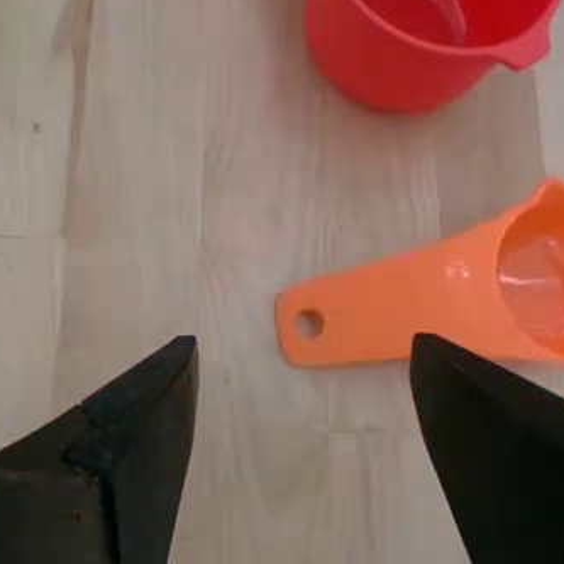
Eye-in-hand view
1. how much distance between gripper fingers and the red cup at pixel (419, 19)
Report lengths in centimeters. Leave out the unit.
17.8
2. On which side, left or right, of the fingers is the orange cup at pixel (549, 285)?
right
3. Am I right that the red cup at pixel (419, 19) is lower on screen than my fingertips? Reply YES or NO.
NO
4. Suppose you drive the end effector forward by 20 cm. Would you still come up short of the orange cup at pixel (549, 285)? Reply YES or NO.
NO
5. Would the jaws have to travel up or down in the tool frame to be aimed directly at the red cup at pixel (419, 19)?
up
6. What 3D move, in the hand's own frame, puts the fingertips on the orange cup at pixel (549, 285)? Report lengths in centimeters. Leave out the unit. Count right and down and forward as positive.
[10.1, 2.4, 9.2]
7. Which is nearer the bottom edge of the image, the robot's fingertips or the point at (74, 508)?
the point at (74, 508)
